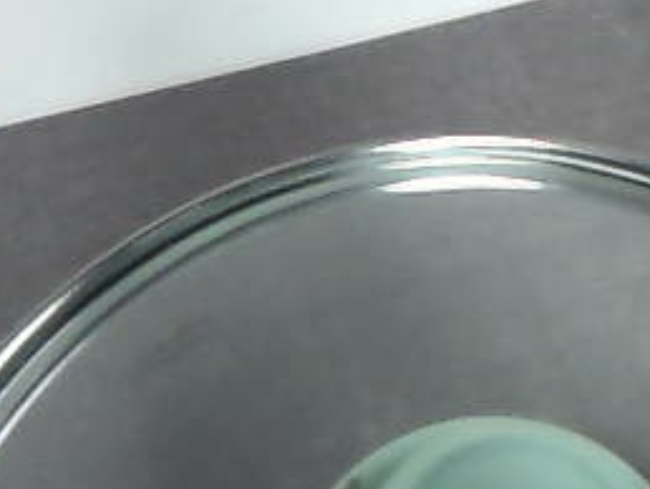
**Question:** Work out whether pixel (54, 424) or the lid at (442, 485) is the more distant one.
**Answer:** Farther: pixel (54, 424)

**Question:** Which one's nearer, pixel (233, 273) or pixel (449, 465)?
**Answer:** Looks like pixel (449, 465).

**Question:** In this picture, how far from the camera is pixel (525, 3)?
**Answer:** Looks like 60.3 centimeters.

**Question:** What's nearer the camera in this picture, pixel (573, 56) or pixel (248, 407)?
**Answer:** It looks like pixel (248, 407) is nearer.

**Question:** Depth to pixel (3, 462), please.
**Answer:** It's 16.5 centimeters away.

**Question:** Pixel (3, 462) is how far from the lid at (442, 485)?
**Answer:** Just about 7.8 centimeters.

